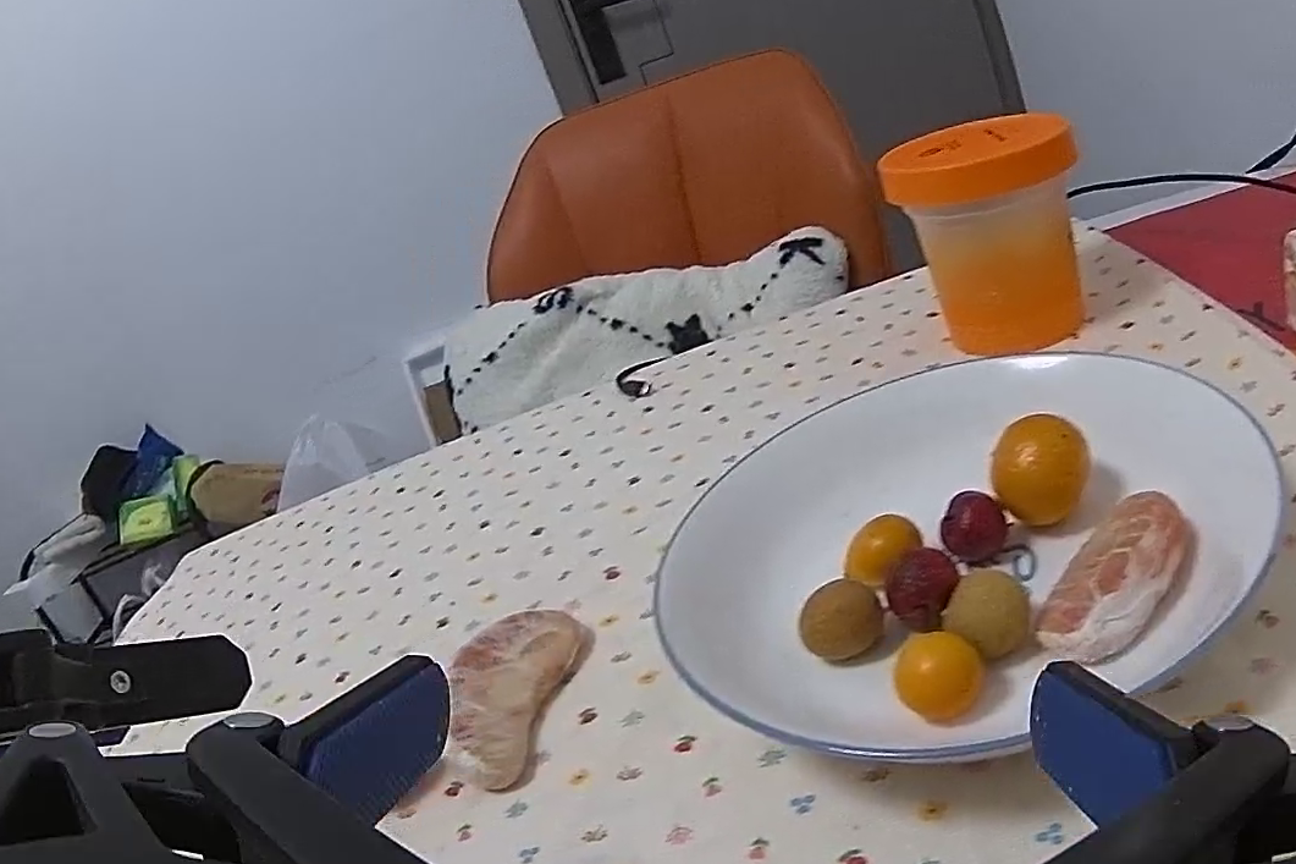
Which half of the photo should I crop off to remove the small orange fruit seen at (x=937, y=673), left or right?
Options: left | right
right
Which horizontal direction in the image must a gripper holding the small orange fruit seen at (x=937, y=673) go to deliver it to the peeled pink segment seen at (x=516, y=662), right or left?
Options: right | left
left
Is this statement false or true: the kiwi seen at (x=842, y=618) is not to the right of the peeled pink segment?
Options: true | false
false
